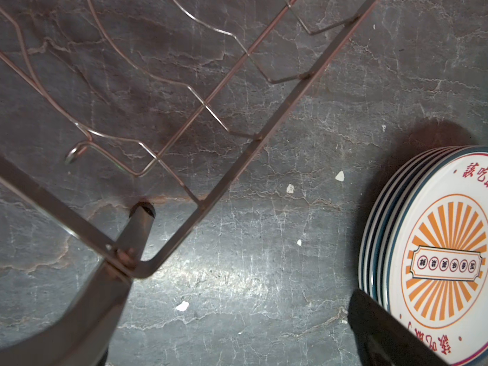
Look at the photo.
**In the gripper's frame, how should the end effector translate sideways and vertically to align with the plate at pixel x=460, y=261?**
Move the gripper 20.5 centimeters right and 7.4 centimeters down.

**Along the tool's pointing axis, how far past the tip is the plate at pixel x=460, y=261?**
Around 9.0 centimeters to go.

